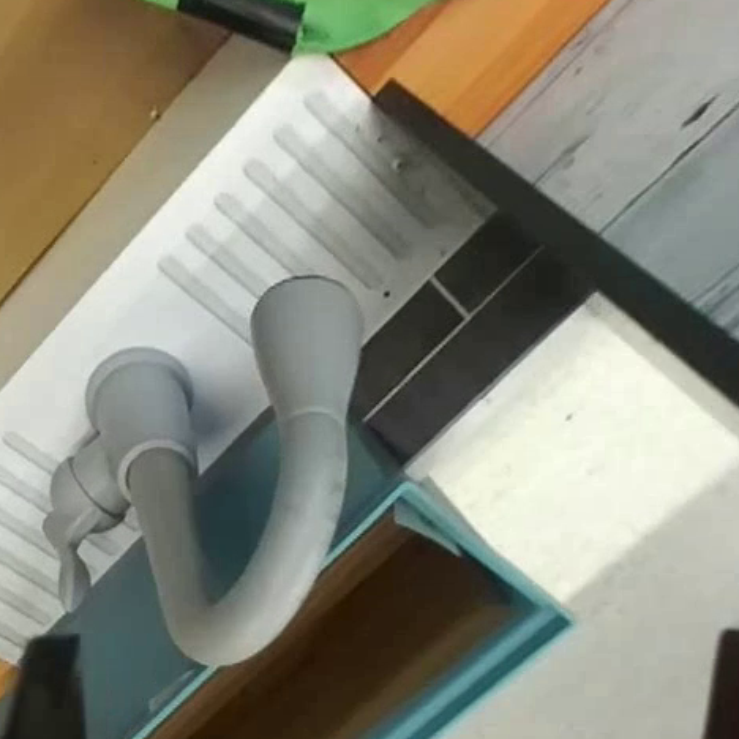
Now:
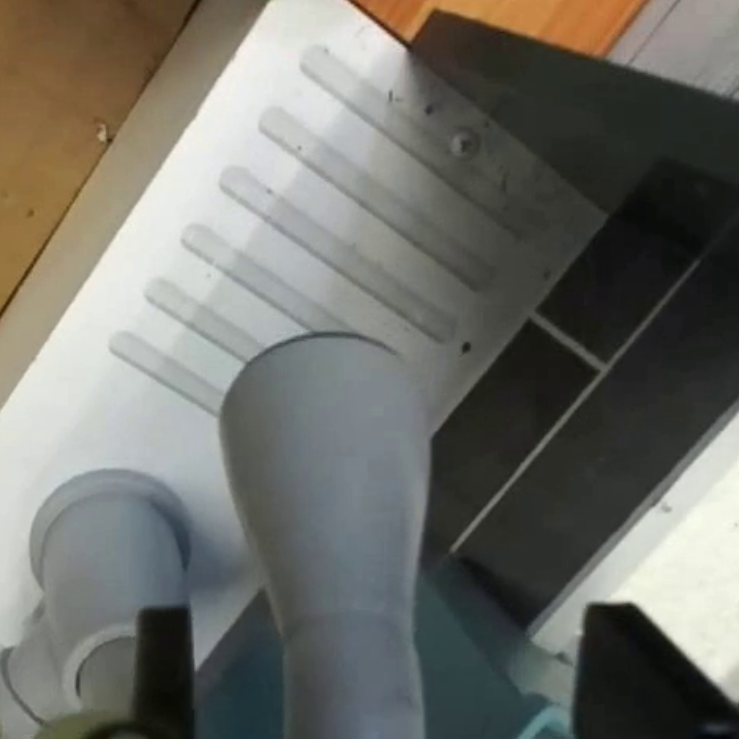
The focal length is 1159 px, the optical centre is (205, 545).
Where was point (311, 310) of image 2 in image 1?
[290, 257]
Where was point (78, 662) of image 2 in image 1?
[127, 463]
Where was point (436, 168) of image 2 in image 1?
[381, 177]
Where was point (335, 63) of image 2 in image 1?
[326, 103]
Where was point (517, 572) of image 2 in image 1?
[401, 437]
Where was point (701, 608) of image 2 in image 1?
[556, 536]
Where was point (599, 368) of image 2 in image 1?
[465, 316]
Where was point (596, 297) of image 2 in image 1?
[470, 272]
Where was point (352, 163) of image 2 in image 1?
[329, 167]
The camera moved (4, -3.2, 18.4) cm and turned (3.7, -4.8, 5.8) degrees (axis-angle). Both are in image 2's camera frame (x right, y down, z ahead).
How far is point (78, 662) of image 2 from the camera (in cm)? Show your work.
In image 1: (127, 463)
Lens distortion: small
With the camera's turn undone = (127, 463) rotated by (-3.7, 4.8, -5.8) degrees = (220, 541)
Disparity in x = 220 − 78 = 142 px
Pixels from centre = 220 − 205 = 15 px
Depth = (focal length × move right − pixels from centre × move ahead) / disparity = (1159 × 4 − 15 × 18.4) / 142 = (4636 − 276) / 142 = 4360 / 142 = 30.7 cm
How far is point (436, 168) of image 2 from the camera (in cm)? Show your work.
In image 1: (381, 177)
Lens distortion: small
With the camera's turn undone = (381, 177) rotated by (-3.7, 4.8, -5.8) degrees = (443, 232)
Disparity in y = 232 − 168 = 64 px
Pixels from centre = 232 − 545 = -313 px
Depth = (focal length × move down − pixels from centre × move ahead) / disparity = (1159 × (-3.2) − (-313) × 18.4) / 64 = (-3708.8 − (-5759.2)) / 64 = 2050.4 / 64 = 32.0 cm
